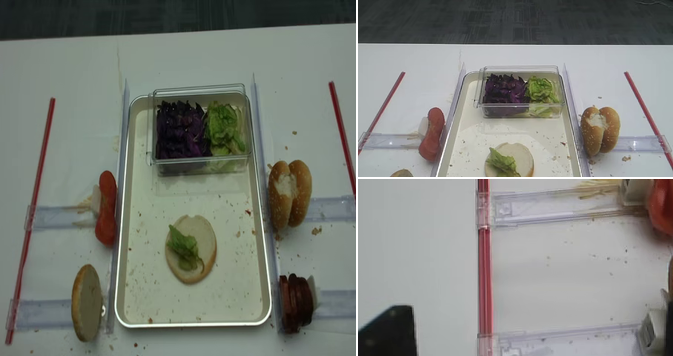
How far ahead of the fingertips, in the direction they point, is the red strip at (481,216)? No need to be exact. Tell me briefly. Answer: Approx. 11 inches.
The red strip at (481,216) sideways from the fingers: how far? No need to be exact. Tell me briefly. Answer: Best guess: 2 inches left.
